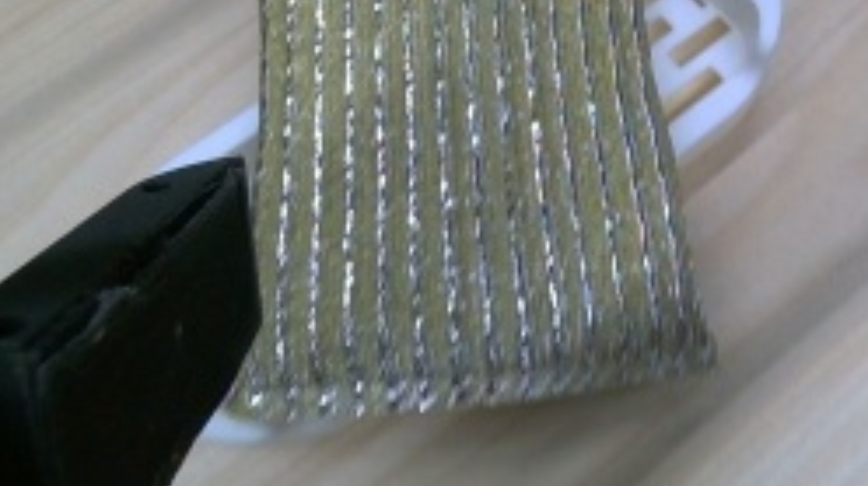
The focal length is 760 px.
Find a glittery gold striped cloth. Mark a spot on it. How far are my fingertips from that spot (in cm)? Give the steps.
Where the fingertips would meet: at (614, 197), depth ~ 11.4 cm
Glittery gold striped cloth: at (516, 312), depth ~ 14.6 cm
Ahead = object depth - fingertip depth = 14.6 - 11.4 = 3.2 cm
Right of the fingertips ~ -1.6 cm
Down from the fingertips ~ 2.4 cm
Straight-line distance = sqrt(ahead**2 + right**2 + down**2) = sqrt(3.2**2 + (-1.6)**2 + 2.4**2) = 4.3 cm
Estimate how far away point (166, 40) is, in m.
0.205
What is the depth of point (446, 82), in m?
0.158
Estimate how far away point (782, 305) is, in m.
0.174
